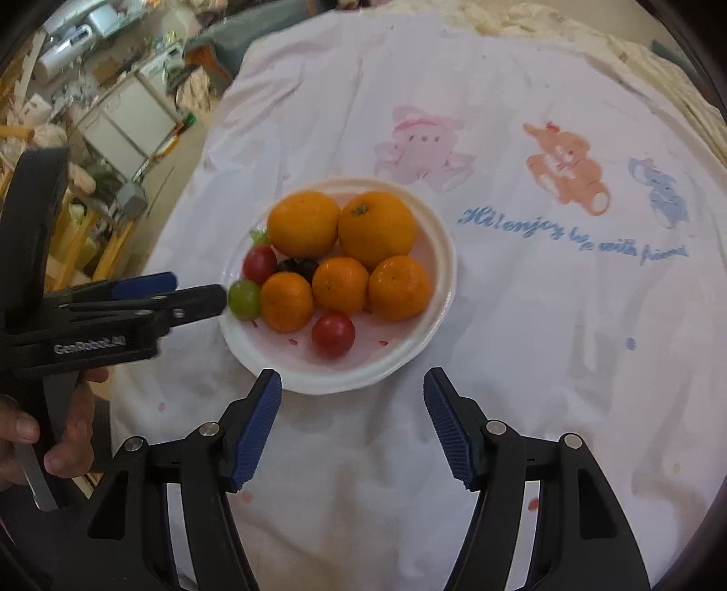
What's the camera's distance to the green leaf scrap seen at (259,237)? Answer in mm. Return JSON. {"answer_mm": 255}
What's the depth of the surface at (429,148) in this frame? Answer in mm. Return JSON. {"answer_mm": 260}
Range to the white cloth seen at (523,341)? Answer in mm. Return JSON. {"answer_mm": 168}
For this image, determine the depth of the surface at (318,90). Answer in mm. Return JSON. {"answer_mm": 357}
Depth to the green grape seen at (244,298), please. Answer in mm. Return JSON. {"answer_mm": 211}
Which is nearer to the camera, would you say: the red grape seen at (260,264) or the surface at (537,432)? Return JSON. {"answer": "surface at (537,432)"}
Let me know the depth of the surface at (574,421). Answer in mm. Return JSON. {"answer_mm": 135}
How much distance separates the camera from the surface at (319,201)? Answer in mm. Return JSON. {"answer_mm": 216}
